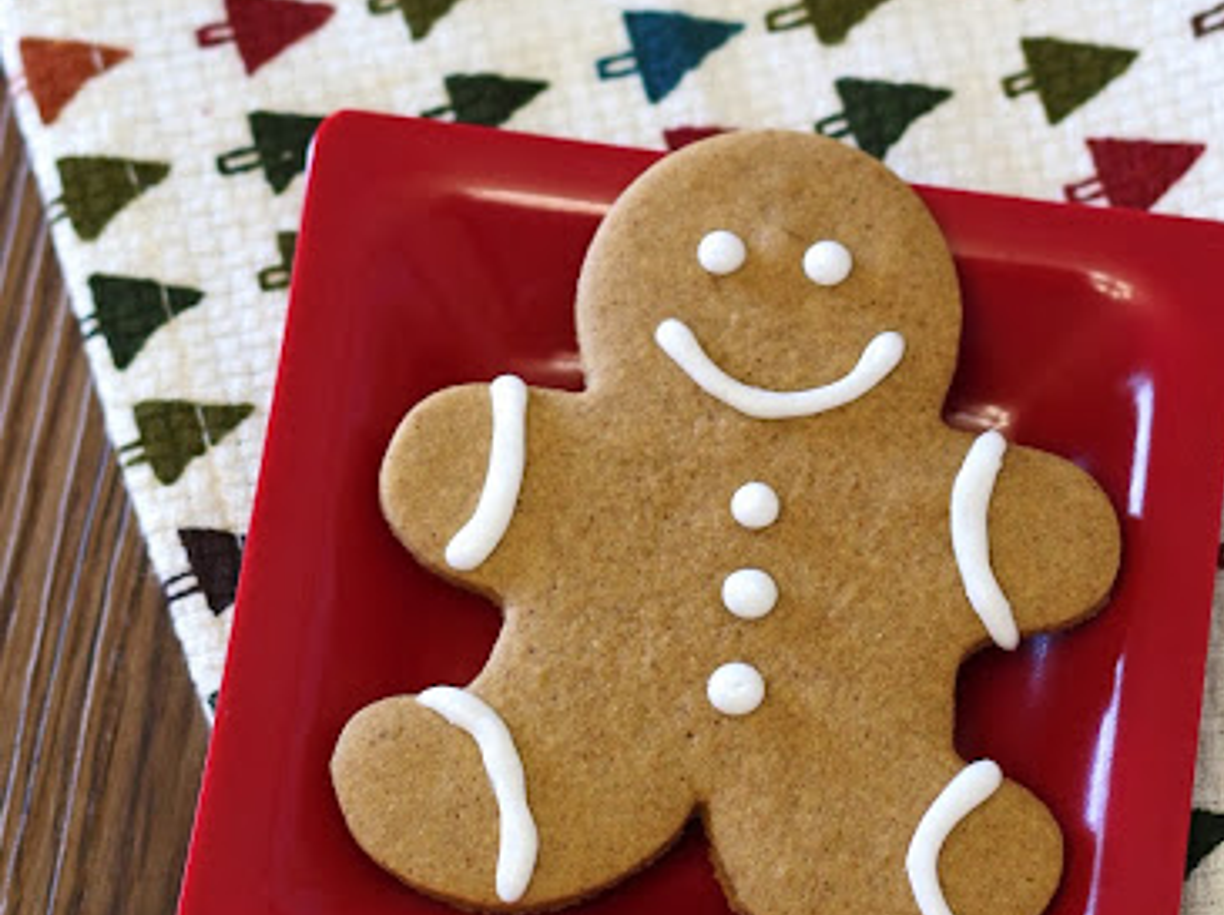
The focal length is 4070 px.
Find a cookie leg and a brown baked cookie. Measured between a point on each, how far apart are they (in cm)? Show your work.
Cookie leg: at (890, 863), depth ≈ 55.5 cm
Brown baked cookie: at (736, 584), depth ≈ 56.2 cm
Difference across the image ≈ 4.3 cm
Depth difference = 56.2 - 55.5 = 0.7 cm
Total distance = √(difference across the image² + depth difference²) = √(4.3² + 0.7²) = 4.4 cm
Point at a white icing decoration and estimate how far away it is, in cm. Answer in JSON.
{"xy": [766, 393], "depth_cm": 56.9}
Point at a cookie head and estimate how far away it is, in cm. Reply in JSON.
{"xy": [769, 286], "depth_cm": 57.6}
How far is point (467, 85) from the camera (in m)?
0.62
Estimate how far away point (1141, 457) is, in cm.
58.1
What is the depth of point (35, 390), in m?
0.61
